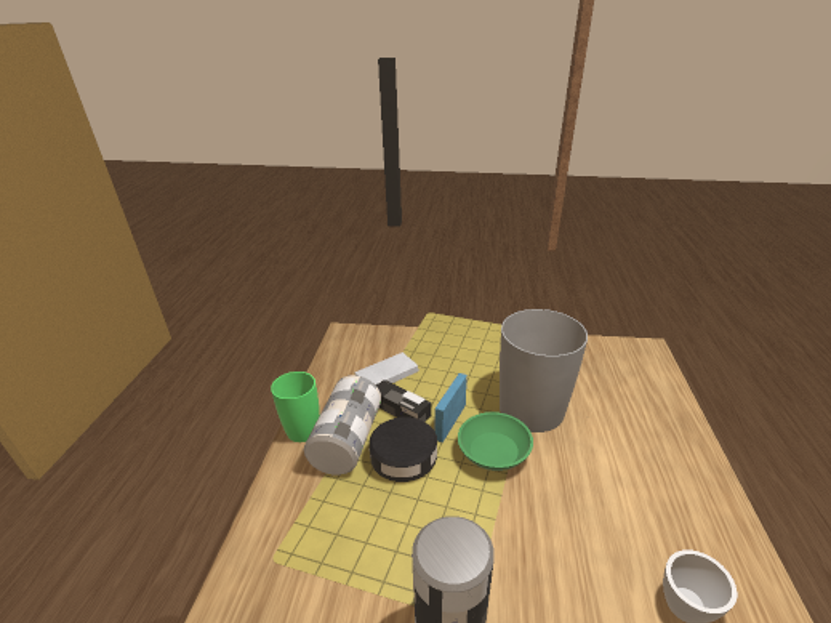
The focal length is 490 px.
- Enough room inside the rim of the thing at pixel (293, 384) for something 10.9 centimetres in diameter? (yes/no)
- no
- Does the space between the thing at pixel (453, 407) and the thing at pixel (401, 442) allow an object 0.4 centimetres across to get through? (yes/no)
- yes
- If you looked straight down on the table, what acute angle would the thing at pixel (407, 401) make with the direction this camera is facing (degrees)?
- approx. 52 degrees
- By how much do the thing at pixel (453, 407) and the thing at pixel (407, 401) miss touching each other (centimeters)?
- approx. 2.4 centimetres
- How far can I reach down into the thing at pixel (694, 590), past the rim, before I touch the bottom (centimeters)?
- approx. 4.2 centimetres
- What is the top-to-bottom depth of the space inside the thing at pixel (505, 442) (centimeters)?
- approx. 2.1 centimetres
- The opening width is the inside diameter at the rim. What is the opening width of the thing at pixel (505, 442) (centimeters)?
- approx. 8.8 centimetres
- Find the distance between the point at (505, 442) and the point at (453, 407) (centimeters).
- approx. 8.2 centimetres
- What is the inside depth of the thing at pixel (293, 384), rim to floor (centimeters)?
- approx. 7.8 centimetres
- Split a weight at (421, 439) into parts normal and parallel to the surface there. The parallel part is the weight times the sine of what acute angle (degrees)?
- approx. 0 degrees
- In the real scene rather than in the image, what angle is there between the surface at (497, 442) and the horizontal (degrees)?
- approx. 1 degree
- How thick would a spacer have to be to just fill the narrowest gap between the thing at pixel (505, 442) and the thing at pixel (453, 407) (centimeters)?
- approx. 1.9 centimetres
